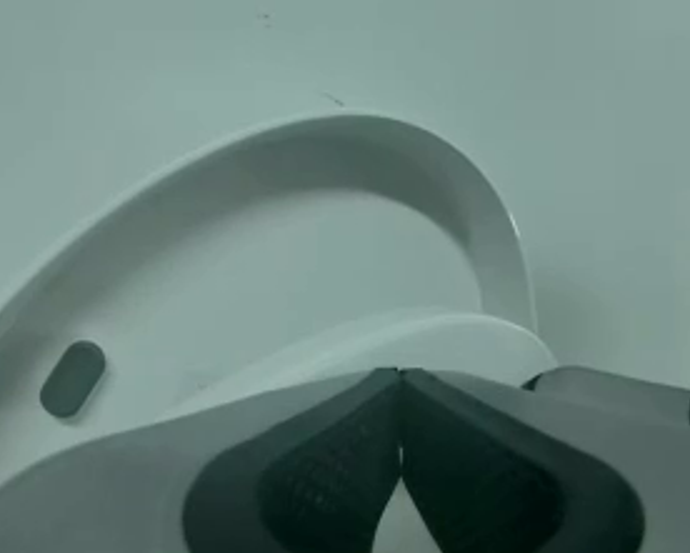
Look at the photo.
Please tell me the depth of the lid near column 273, row 213 as seen from the camera. A rough figure will do.
Answer: Close to 8 inches.
Relative to the camera, is point column 648, row 218 farther off than point column 518, row 263? (Y/N)
Answer: Y.
How far from point column 648, row 218 is the lid near column 273, row 213? A rough figure will do.
Answer: Estimated: 20 inches.
Is the gap between the camera and point column 466, row 108 smaller than 20 inches? (Y/N)
Answer: Y.
How far is point column 391, row 88 to point column 251, row 56? A rough figure will do.
Answer: Somewhere around 3 inches.
What distance separates point column 613, row 153 from the camera? A rough figure will do.
Answer: It's roughly 13 inches from the lens.
Does the camera see point column 428, row 208 at a greater distance than point column 391, row 88? (Y/N)
Answer: Y.
Estimate, in the real 3D scene, the distance from point column 518, row 263 to point column 466, row 108. A rough figure will do.
Answer: roughly 5 inches
